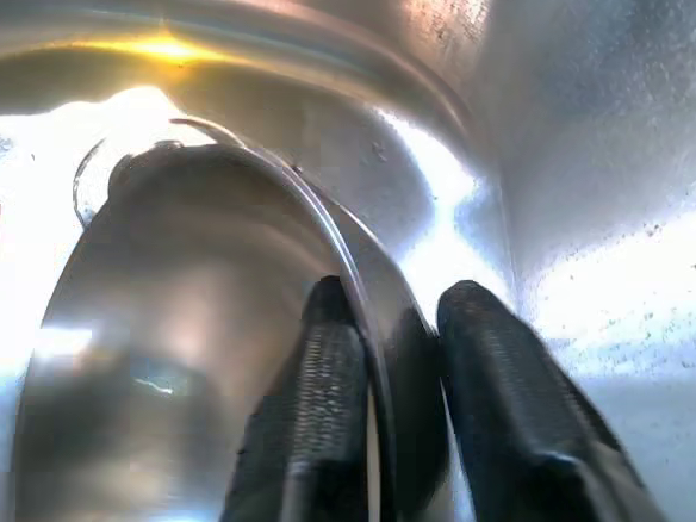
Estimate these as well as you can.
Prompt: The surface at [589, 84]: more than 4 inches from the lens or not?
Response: Yes.

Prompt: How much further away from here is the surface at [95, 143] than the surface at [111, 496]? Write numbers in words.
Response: Six inches.

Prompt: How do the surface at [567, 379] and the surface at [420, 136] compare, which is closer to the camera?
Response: The surface at [567, 379].

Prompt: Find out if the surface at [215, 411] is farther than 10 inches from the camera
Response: No.

